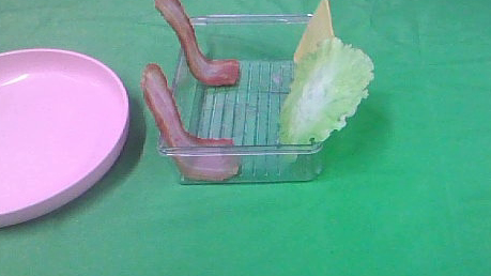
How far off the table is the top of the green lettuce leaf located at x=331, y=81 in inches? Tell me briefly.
Its top is 2.8 inches up.
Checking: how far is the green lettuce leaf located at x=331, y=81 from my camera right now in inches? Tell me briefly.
Estimated at 17.7 inches.
